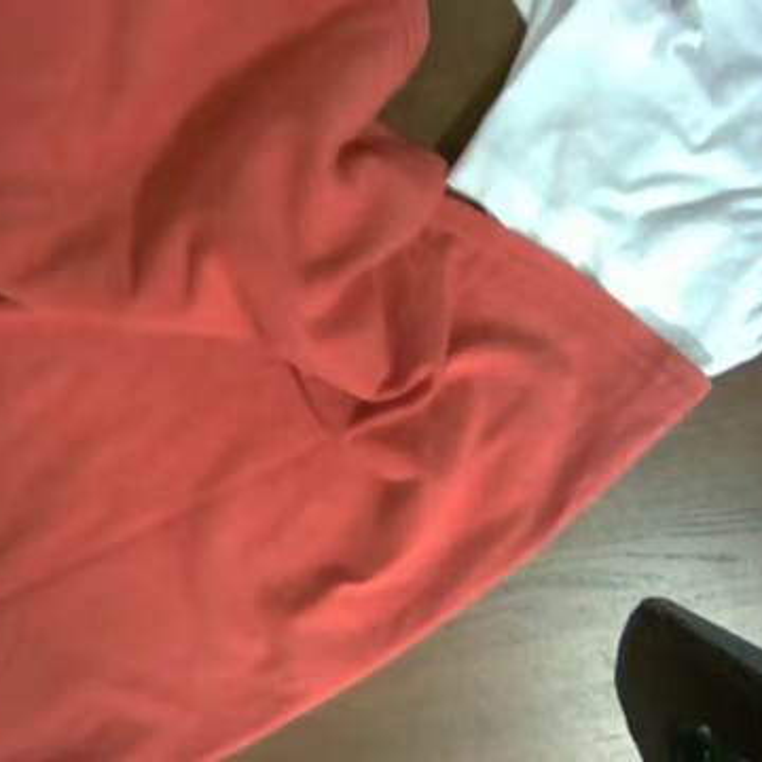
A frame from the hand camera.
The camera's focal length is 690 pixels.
| the white garment at <729, 172> left-right relation to gripper | right |
| TCP to the white garment at <729, 172> along tool axis | 0.220 m |
| wrist image vertical delta from the gripper's centerline to the white garment at <729, 172> | up by 0.032 m |
